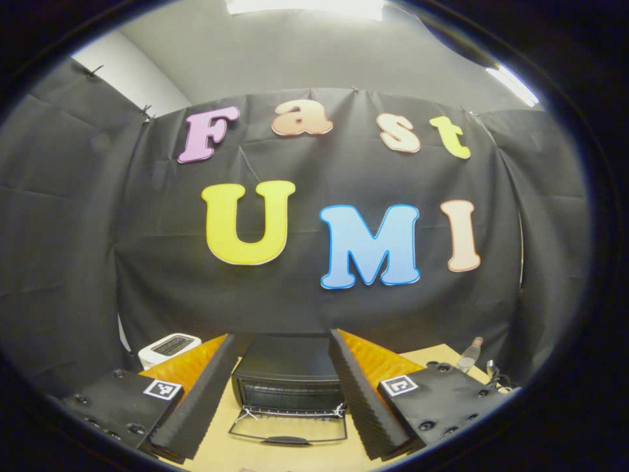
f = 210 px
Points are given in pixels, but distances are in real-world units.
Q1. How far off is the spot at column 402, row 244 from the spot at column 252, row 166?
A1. They're about 653 millimetres apart.

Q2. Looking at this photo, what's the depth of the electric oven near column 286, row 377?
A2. 360 millimetres.

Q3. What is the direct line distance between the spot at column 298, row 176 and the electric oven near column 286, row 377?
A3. Approximately 718 millimetres.

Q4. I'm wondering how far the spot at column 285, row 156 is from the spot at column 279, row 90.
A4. 505 millimetres

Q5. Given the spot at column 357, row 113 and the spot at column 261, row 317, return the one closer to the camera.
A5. I'd say the spot at column 261, row 317.

